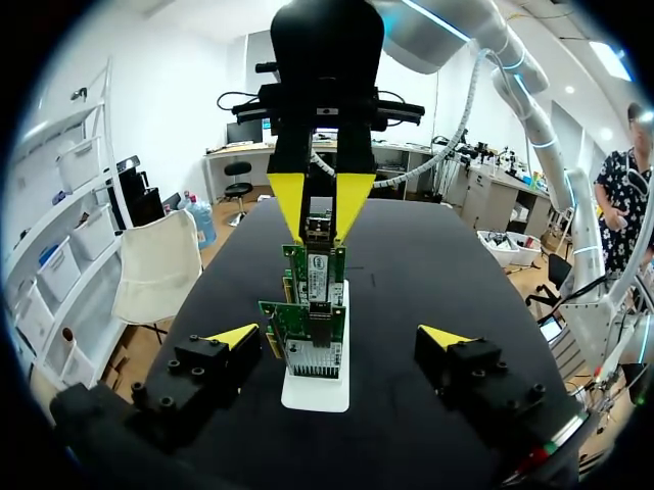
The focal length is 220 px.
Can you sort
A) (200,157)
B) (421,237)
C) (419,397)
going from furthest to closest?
(200,157)
(421,237)
(419,397)

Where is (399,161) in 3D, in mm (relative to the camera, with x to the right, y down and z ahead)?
(828, -1176, 2620)

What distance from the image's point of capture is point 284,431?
0.566ft

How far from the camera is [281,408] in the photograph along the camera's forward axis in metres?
0.197

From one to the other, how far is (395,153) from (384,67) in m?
1.274

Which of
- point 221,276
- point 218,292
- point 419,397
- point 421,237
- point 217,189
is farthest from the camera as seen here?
point 217,189

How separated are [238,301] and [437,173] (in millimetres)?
2796

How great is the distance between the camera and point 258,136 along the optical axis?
2675 millimetres

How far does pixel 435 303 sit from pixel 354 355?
176mm

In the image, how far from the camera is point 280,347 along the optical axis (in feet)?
0.561

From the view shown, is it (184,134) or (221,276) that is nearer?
(221,276)

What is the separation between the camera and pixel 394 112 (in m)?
0.128

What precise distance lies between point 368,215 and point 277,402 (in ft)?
1.712

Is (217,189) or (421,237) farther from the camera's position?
(217,189)

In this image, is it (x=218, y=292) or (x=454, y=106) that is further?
(x=454, y=106)

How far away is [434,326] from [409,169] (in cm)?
266.4

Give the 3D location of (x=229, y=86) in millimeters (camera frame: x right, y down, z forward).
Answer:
(-1596, -2431, 2196)

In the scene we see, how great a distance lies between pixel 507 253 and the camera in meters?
1.472

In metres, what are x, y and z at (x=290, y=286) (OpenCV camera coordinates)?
(-0.052, 0.041, 0.238)

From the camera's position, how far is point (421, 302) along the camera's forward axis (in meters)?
0.346

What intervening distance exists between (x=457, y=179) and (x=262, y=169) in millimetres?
2639

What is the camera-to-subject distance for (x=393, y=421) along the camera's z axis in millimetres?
186

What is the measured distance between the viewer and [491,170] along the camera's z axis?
162.0 cm
